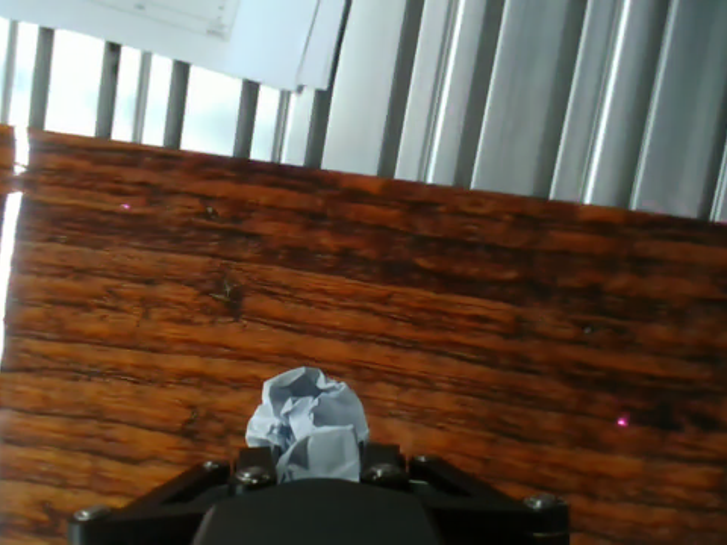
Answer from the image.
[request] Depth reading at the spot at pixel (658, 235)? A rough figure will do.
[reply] 0.36 m.
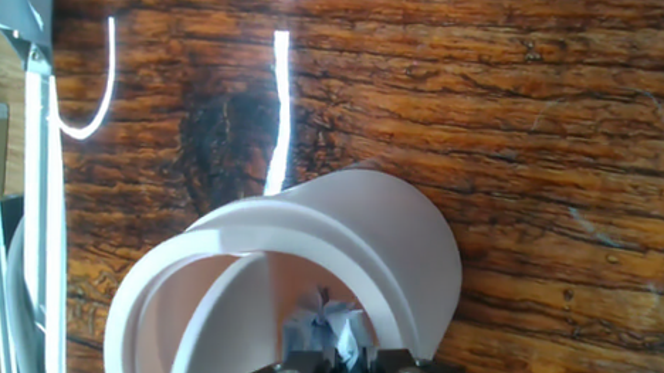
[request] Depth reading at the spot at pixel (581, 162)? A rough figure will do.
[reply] 0.36 m.
